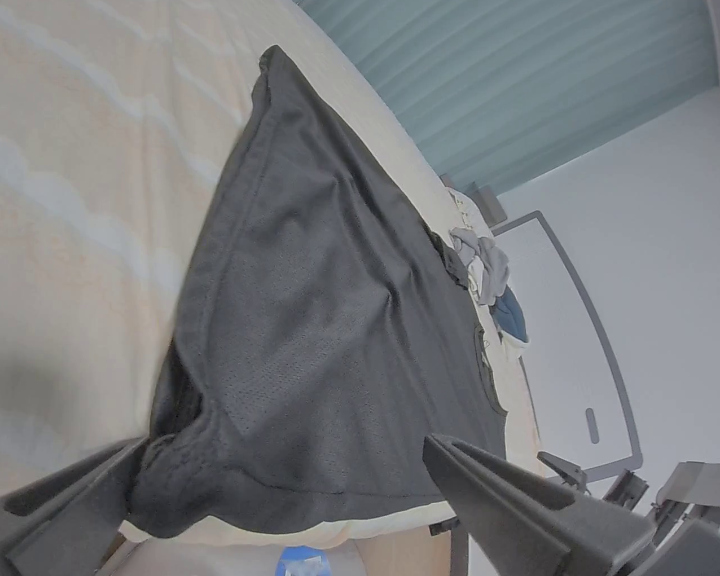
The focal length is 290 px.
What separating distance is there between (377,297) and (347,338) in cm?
6.9

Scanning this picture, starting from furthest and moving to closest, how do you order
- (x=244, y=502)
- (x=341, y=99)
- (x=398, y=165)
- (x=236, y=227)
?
(x=398, y=165)
(x=341, y=99)
(x=236, y=227)
(x=244, y=502)

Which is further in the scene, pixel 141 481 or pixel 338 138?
pixel 338 138

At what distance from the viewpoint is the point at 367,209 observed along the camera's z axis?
32.6 cm

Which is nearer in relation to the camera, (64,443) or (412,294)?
(64,443)

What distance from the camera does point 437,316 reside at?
1.267 feet

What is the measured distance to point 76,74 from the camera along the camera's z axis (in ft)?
0.262

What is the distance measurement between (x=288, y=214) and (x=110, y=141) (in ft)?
0.359

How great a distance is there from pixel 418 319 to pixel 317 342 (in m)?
0.186

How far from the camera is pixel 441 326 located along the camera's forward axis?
38.9cm

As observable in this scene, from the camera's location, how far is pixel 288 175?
199 millimetres

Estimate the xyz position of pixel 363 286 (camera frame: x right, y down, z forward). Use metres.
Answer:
(0.003, -0.001, 0.233)

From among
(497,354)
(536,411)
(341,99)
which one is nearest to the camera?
(341,99)

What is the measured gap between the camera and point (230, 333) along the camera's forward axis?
0.111 metres

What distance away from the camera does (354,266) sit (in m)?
0.234

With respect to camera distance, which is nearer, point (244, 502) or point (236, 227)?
point (244, 502)

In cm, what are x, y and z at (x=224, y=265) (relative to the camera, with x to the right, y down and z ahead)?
(-5.9, -1.0, 12.0)

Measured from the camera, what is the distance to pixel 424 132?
1679mm

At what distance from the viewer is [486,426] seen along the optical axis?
0.437m

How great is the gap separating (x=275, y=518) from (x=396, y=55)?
5.840ft

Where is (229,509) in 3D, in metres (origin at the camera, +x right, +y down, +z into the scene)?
(-0.043, 0.081, 0.082)

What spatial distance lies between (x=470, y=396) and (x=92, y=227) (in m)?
0.455

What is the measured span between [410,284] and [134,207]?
0.953 ft
